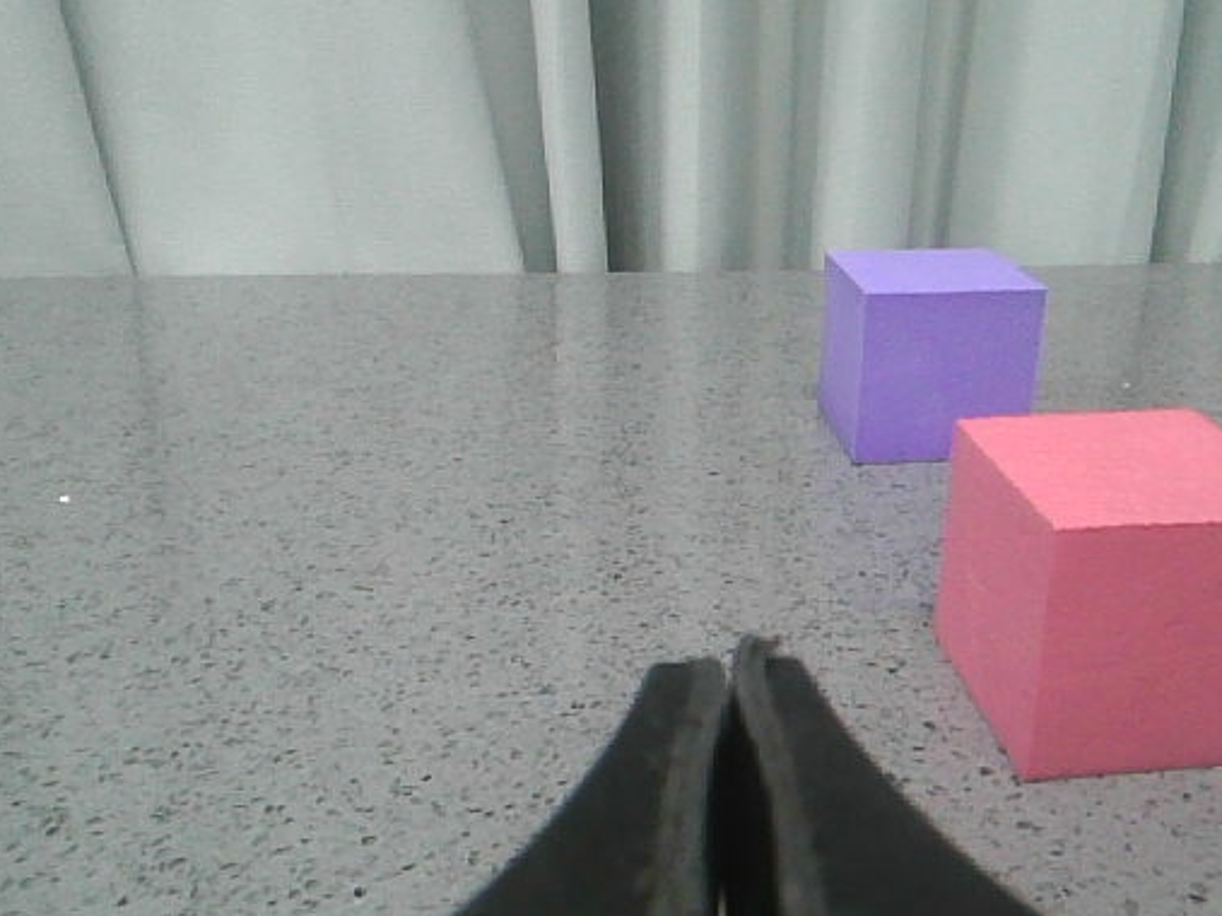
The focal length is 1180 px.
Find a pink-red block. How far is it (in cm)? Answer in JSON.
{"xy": [1136, 565], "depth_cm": 22.9}
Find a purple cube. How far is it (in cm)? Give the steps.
Pixel: (931, 333)
Edges: (823, 355), (1037, 355)
Apparent span = 1037 − 823 = 214 px
True span ≈ 7.6 cm
Distance from the camera = focal length × true span ÷ apparent span = 1180 × 7.6 ÷ 214 = 41.9 cm
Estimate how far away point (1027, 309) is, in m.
0.384
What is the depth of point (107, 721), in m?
0.261
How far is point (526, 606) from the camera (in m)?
0.310
